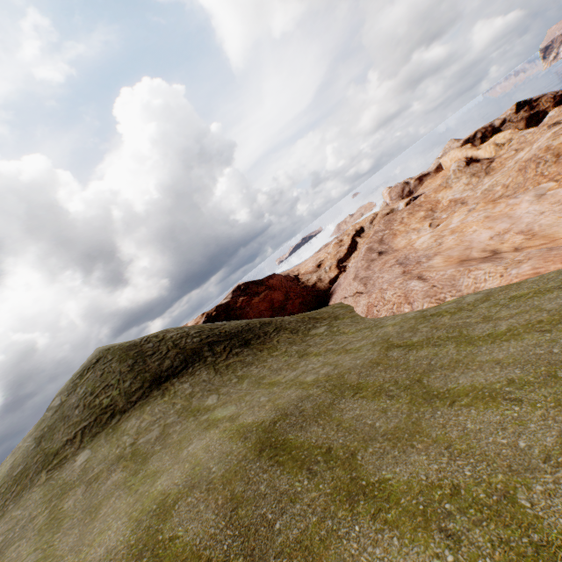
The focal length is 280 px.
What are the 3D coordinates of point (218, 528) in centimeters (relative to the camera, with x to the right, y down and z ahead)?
(-123, 483, 549)

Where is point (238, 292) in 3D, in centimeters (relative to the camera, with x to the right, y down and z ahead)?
(-572, 159, 3775)

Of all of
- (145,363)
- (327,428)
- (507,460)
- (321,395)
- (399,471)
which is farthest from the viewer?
(145,363)

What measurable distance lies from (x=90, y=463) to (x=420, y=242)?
26.8 m

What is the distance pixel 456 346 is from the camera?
29.7 ft

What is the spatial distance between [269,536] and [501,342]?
7654mm

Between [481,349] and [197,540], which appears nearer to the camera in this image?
[197,540]

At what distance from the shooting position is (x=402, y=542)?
3.92 metres

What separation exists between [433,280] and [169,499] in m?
15.6

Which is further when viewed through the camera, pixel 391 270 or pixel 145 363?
pixel 391 270

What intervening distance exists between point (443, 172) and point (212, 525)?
68.7 meters

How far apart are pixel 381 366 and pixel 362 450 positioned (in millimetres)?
4252

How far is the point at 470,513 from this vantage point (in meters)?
3.83

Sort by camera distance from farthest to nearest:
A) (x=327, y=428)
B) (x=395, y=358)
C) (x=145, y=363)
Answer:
(x=145, y=363) → (x=395, y=358) → (x=327, y=428)

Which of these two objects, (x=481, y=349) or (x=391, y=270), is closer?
(x=481, y=349)

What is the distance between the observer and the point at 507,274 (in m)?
12.5

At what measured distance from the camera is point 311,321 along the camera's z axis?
23.0m

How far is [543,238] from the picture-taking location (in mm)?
14703

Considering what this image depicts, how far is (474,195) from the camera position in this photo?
1187 inches

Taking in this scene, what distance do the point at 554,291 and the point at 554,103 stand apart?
83.5 m

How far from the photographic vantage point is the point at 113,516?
26.9 feet

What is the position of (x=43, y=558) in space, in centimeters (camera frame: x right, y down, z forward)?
(-707, 828, 837)

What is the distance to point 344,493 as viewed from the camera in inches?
209
